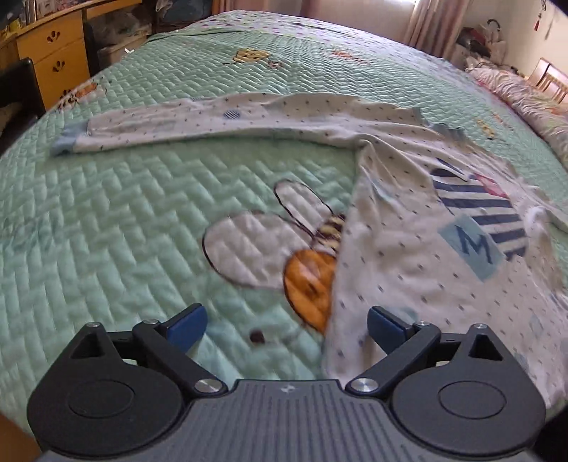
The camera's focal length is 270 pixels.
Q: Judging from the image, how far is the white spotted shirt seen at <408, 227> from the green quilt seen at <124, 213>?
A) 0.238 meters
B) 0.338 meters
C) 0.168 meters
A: A
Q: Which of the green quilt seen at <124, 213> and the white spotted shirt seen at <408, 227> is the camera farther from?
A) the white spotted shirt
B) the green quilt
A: A
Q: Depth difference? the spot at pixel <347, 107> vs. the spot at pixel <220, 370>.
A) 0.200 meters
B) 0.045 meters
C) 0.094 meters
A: A
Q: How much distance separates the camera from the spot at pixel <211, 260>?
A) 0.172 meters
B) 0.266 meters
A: A
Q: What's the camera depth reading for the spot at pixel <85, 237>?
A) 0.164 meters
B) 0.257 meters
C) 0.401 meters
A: A
